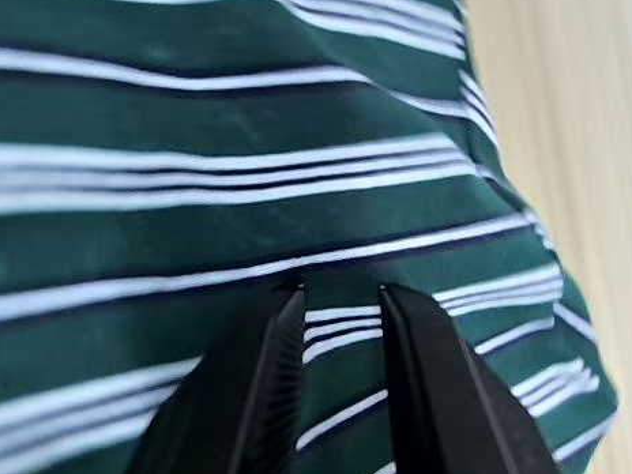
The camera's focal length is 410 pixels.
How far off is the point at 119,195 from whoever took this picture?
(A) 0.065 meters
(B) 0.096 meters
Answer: (B)
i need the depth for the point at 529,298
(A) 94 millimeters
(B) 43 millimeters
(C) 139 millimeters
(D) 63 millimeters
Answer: (C)
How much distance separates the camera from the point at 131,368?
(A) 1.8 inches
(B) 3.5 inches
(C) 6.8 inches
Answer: (B)
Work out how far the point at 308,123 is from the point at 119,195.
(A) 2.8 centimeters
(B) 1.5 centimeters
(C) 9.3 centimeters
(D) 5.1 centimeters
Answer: (D)
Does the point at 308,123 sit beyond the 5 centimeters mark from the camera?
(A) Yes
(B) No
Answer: (A)
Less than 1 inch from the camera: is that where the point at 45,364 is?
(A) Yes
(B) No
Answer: (B)
